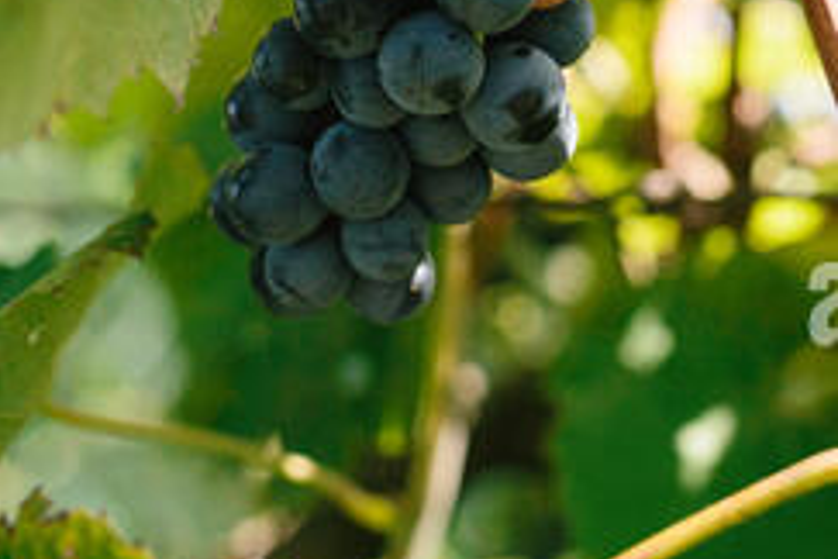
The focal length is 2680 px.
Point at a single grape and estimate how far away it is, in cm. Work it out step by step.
Location: (515, 98)
Edge pixels: (491, 150), (539, 50)
Apparent size = √((539 − 491)² + (150 − 50)²) = 111 px
True size ≈ 1.9 cm
Distance = focal length × true size ÷ apparent size = 2680 × 1.9 ÷ 111 = 45.9 cm
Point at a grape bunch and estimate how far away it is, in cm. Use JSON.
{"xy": [391, 108], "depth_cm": 45.9}
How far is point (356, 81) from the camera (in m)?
0.459
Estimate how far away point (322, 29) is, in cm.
45.7
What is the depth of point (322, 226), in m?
0.483
